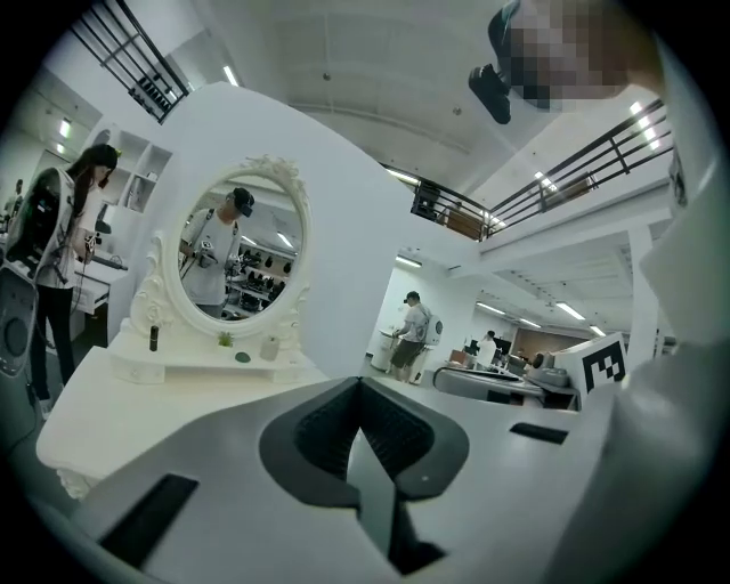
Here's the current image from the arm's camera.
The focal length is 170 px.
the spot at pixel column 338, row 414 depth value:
0.08 m
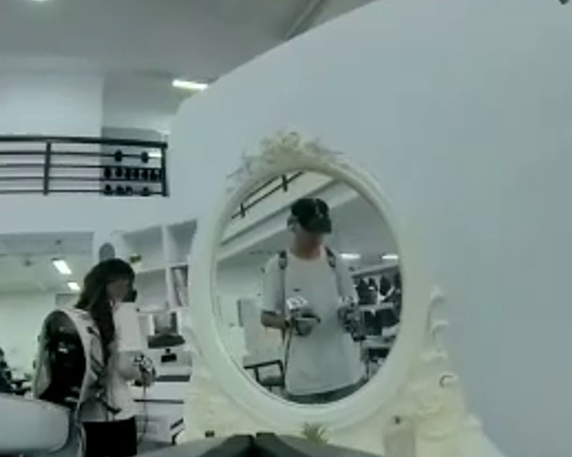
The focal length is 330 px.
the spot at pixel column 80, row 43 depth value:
4.03 m
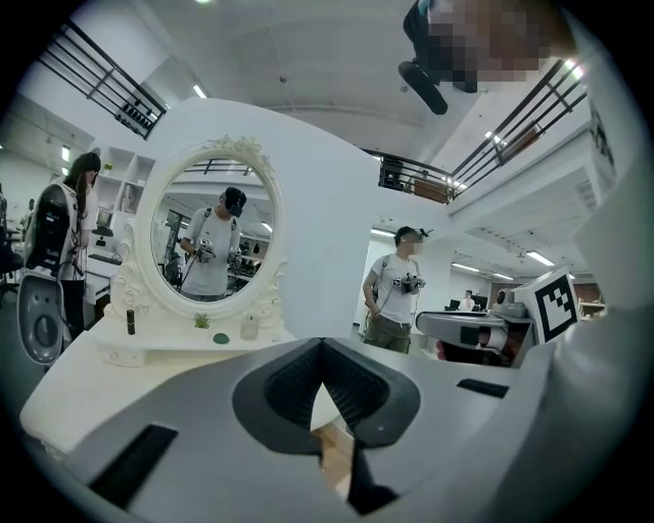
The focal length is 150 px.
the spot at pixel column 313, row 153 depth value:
1.00 m
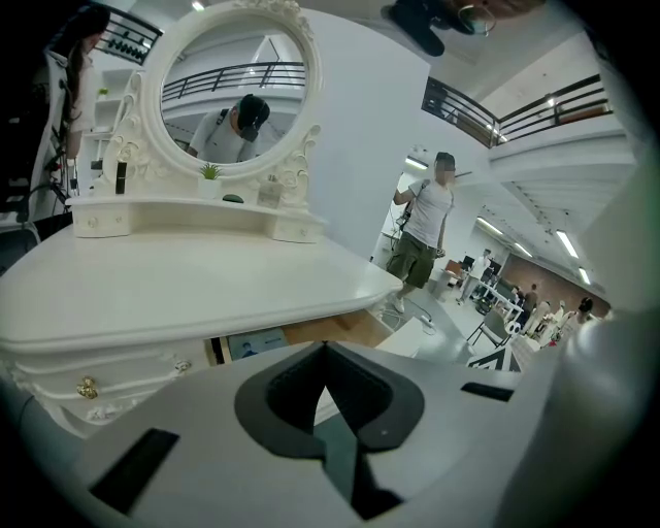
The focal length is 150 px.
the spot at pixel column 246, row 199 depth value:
0.41 m
